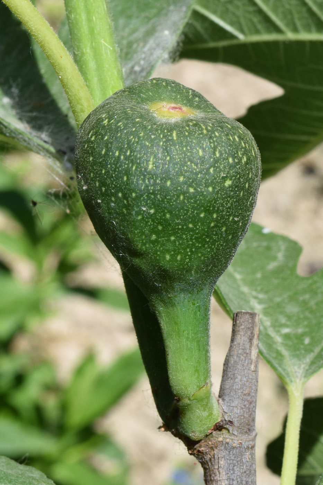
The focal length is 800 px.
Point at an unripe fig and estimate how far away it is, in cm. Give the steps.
Position in the image: (170, 211)
Edge pixels: (150, 80), (201, 434)
Apparent span = √((201 - 150)² + (434 - 80)²) = 358 px
True span ≈ 6.6 cm
Distance from the camera = focal length · true span / apparent span = 800 · 6.6 / 358 = 14.7 cm
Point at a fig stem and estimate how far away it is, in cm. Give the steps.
Position in the image: (188, 360)
Edge pixels: (182, 293), (197, 439)
Apparent span = √((197 - 182)² + (439 - 293)²) = 147 px
True span ≈ 2.8 cm
Distance from the camera = focal length · true span / apparent span = 800 · 2.8 / 147 = 15.2 cm
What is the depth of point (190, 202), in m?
0.144
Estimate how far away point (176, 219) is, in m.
0.144
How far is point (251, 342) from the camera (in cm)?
16.8
